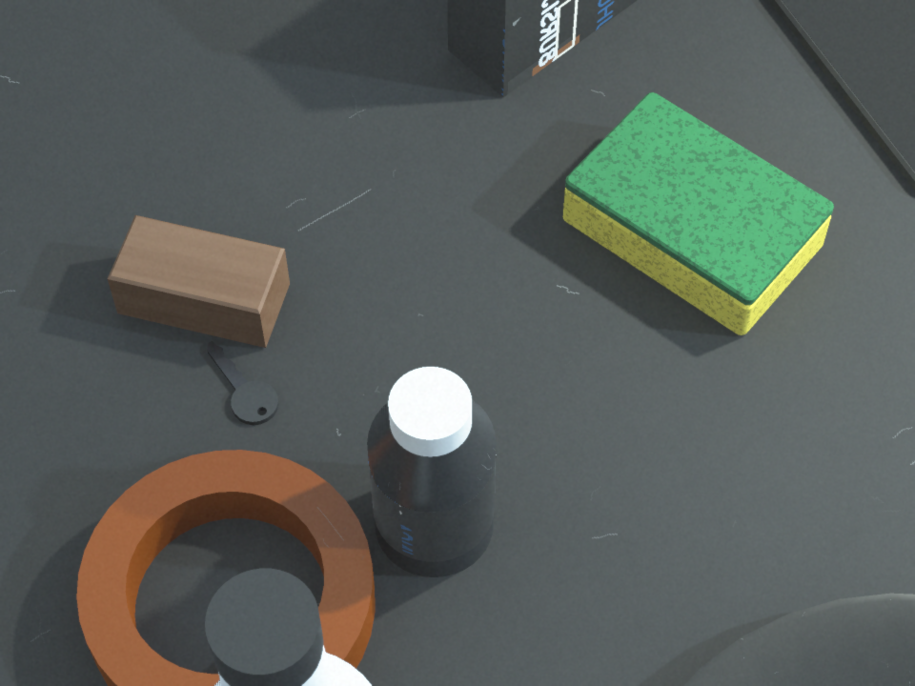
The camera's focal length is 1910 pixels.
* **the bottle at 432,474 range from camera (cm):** 69
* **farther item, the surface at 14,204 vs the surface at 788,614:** surface at 14,204
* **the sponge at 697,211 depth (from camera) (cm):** 81
